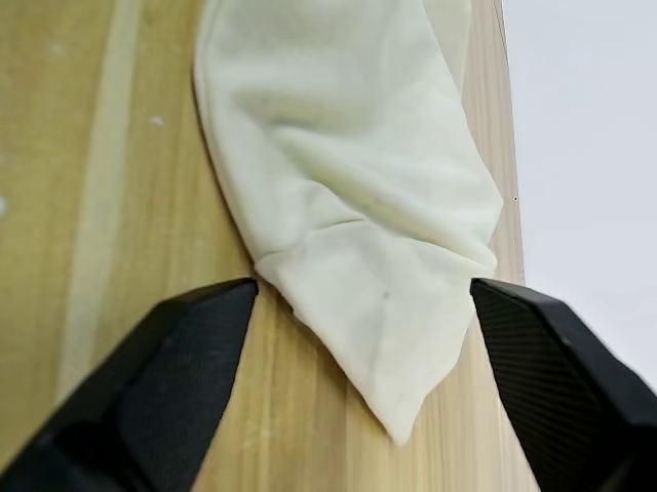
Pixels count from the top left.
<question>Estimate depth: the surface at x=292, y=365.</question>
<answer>It's roughly 0.127 m from the lens.</answer>
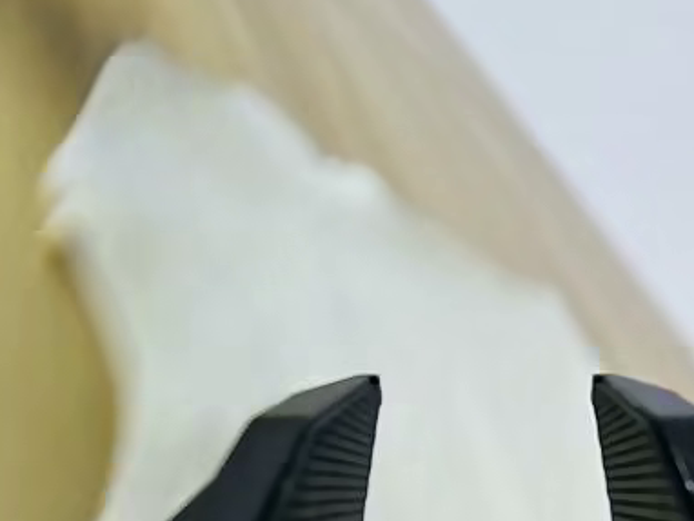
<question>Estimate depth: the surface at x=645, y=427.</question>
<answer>It's roughly 0.064 m from the lens.</answer>
